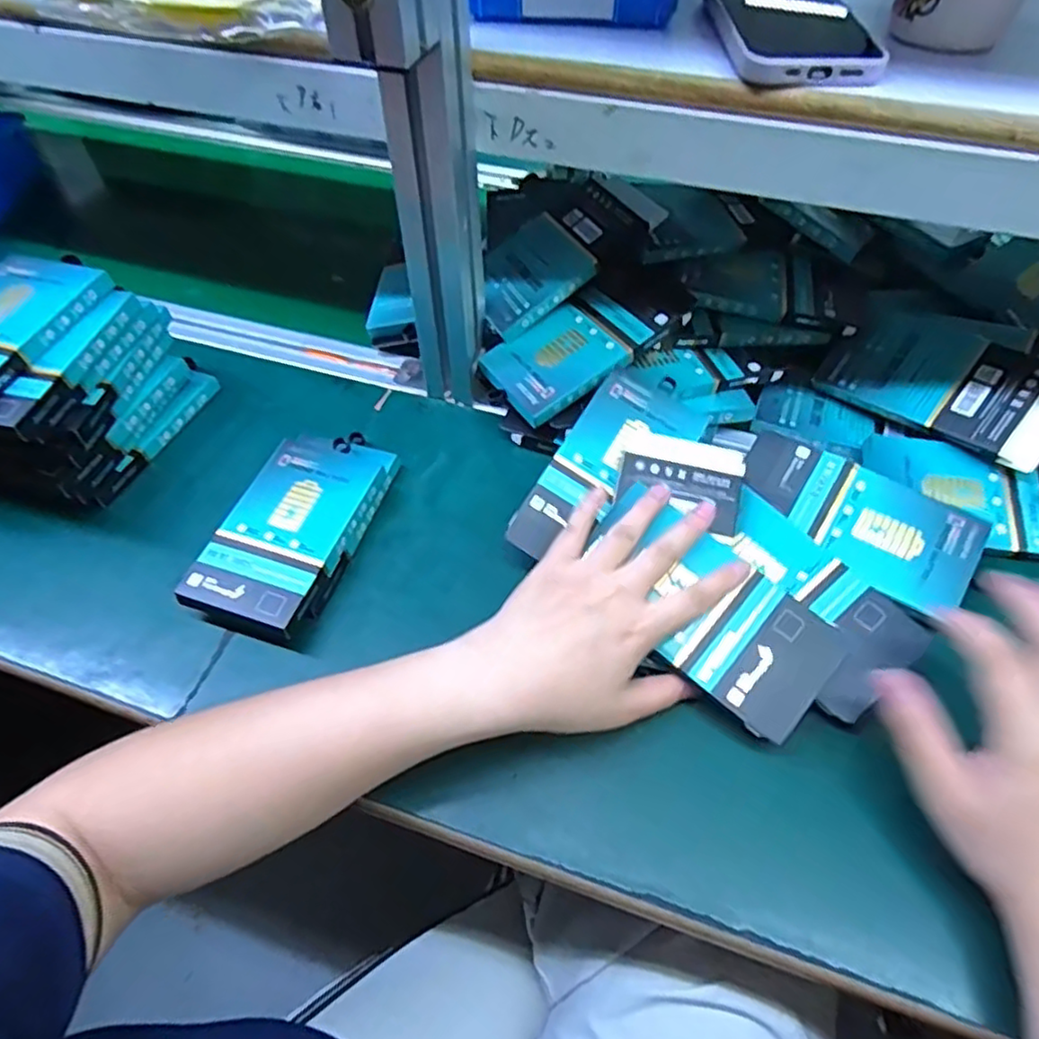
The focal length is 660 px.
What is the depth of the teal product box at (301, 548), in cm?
44.4
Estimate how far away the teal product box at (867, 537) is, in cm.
43.1
